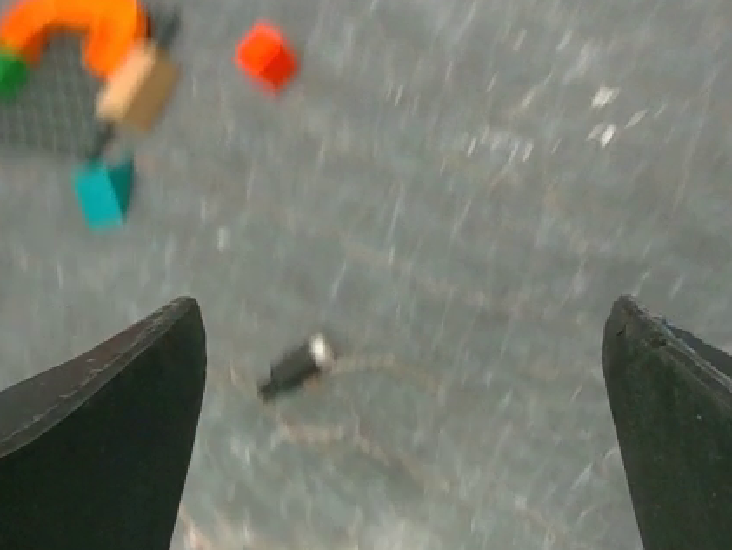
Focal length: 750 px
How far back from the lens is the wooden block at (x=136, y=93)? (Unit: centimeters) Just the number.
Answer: 47.6
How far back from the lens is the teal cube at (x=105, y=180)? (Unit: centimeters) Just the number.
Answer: 45.1
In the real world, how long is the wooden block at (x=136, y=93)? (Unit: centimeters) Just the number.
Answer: 5.5
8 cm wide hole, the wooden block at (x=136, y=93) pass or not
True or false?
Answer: true
